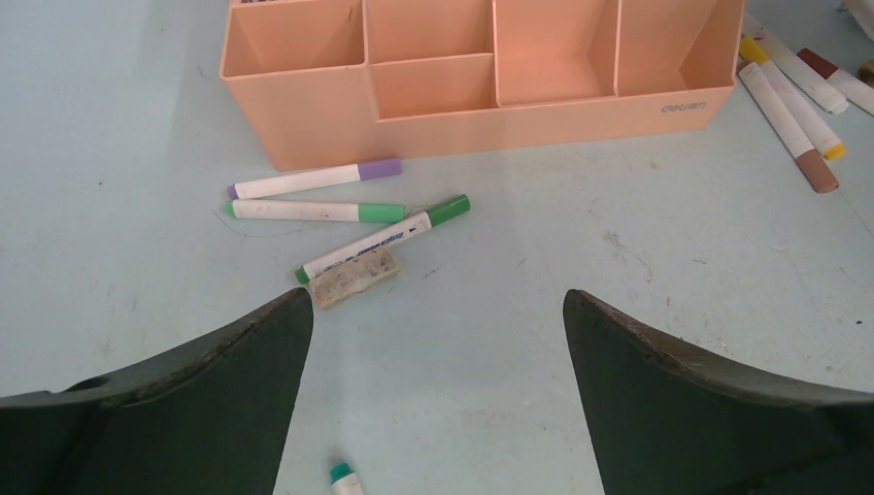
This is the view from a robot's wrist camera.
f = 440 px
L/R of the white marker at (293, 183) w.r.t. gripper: left
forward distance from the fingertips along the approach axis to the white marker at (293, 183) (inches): 5.9
